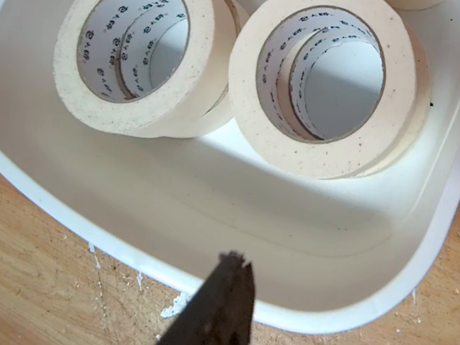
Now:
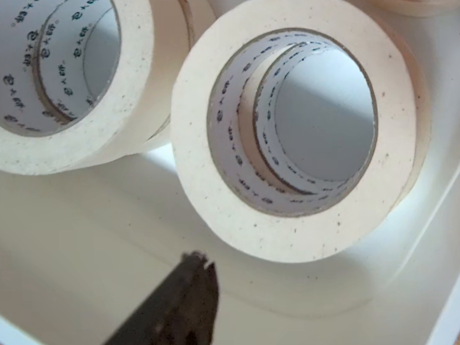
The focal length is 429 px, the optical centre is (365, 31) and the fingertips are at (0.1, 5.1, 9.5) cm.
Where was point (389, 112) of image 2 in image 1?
[394, 58]
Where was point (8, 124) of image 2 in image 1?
[104, 97]
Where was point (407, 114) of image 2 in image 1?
[407, 59]
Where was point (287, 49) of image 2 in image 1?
[313, 34]
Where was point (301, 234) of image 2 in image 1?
[331, 155]
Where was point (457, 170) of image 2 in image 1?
[453, 118]
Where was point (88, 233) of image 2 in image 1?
[157, 198]
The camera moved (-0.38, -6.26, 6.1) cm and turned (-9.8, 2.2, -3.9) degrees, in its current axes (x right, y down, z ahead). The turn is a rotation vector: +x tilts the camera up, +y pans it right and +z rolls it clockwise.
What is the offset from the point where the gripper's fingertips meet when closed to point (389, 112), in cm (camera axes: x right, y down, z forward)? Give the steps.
Same point in image 1: (394, 58)
Lens distortion: small
Corrected for the turn = (394, 58) rotated by (9.8, -2.2, 3.9) degrees = (378, -14)
Disparity in y = -14 - 112 = -126 px
Pixels from centre = -14 - 31 = -45 px
Depth = (focal length * move down - pixels from centre * move ahead) / disparity = (429 * (-6.26) - (-45) * 6.1) / (-126) = (-2685.54 - (-274.5)) / (-126) = -2411.04 / (-126) = 19.1 cm
Right of the camera: about 1.1 cm
Down from the camera: about 3.4 cm
From the fingertips = (right, down, depth) - fingertips = (1.1, 3.4, 19.1) - (0.1, 5.1, 9.5) = (1.0, -1.7, 9.6) cm
Would closing now pinch that exact spot? no
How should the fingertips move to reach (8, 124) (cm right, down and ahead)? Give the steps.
Same point in image 1: (104, 97)
Lens distortion: small
Corrected for the turn = (104, 97) rotated by (9.8, -2.2, 3.9) degrees = (82, 5)
Disparity in y = 5 - 124 = -119 px
Pixels from centre = 5 - 31 = -26 px
Depth = (focal length * move down - pixels from centre * move ahead) / disparity = (429 * (-6.26) - (-26) * 6.1) / (-119) = (-2685.54 - (-158.6)) / (-119) = -2526.94 / (-119) = 21.2 cm
Right of the camera: about -17.7 cm
Down from the camera: about 4.3 cm
From the fingertips = (right, down, depth) - fingertips = (-17.7, 4.3, 21.2) - (0.1, 5.1, 9.5) = (-17.8, -0.8, 11.7) cm
Would closing now pinch that exact spot? no
